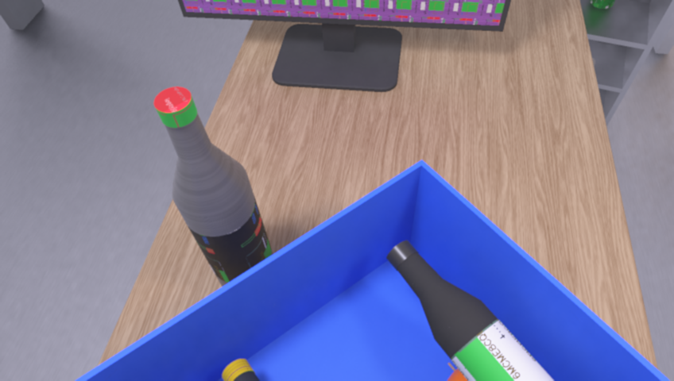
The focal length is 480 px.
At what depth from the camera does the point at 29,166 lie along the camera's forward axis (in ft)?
5.976

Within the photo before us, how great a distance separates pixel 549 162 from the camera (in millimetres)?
709

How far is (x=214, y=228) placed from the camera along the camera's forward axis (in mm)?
474

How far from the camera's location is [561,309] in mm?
426

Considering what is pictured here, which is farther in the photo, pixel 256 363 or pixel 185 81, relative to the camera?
pixel 185 81

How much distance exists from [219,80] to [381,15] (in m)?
1.408

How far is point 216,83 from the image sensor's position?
2047 mm

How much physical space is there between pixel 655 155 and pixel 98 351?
1.936 meters

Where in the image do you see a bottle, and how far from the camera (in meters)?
(465, 325), 0.441 meters

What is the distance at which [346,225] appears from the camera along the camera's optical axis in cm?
48.7

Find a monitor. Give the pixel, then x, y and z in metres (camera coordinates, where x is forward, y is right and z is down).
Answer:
(340, 44), at (0.854, 0.006, -0.260)

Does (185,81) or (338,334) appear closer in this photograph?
(338,334)

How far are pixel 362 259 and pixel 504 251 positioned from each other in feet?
0.574

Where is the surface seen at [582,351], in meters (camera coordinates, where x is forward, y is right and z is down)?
(0.431, 0.220, 0.144)

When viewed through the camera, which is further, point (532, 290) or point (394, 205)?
point (394, 205)

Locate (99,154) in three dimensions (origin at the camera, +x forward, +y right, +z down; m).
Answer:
(1.840, -0.907, -0.138)

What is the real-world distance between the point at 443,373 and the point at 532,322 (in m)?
0.121

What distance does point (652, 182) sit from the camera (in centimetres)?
163.8

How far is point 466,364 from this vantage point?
0.437 metres
